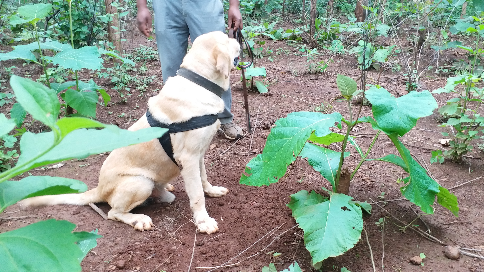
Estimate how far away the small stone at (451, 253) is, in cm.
210.4
